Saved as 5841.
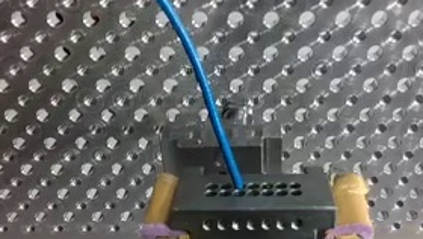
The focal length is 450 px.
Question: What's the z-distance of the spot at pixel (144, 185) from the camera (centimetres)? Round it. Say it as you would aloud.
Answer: Thirty-one centimetres.

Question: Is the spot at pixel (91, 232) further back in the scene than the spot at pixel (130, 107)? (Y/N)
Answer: Y.

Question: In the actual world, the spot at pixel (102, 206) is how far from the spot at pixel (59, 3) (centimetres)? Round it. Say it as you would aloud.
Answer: Fourteen centimetres.

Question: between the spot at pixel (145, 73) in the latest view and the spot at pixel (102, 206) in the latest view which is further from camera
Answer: The spot at pixel (102, 206) in the latest view.

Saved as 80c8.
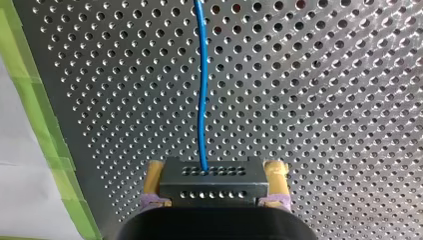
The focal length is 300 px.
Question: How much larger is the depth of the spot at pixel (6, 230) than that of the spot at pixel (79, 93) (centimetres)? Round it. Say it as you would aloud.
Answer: Twenty-one centimetres.

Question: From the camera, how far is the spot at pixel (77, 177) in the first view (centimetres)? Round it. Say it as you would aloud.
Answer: Thirty-two centimetres.

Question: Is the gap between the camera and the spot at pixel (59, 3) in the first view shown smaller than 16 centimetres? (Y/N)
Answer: N.

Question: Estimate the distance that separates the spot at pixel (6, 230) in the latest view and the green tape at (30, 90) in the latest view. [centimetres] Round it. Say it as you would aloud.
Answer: Thirty-seven centimetres.

